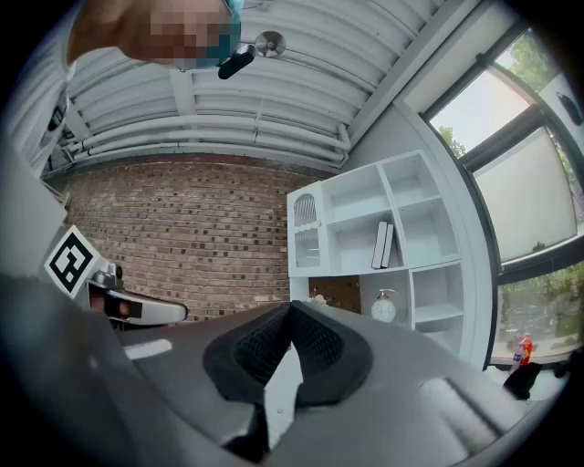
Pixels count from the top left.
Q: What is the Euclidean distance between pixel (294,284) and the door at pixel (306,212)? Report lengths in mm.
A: 511 mm
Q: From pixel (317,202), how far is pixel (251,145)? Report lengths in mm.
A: 1021 mm
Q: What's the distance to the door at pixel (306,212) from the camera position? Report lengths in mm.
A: 960 mm
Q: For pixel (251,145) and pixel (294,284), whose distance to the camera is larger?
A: pixel (251,145)
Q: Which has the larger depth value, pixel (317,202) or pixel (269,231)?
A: pixel (269,231)
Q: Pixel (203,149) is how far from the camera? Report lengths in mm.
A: 1251 mm
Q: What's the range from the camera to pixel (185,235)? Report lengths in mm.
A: 1006 mm
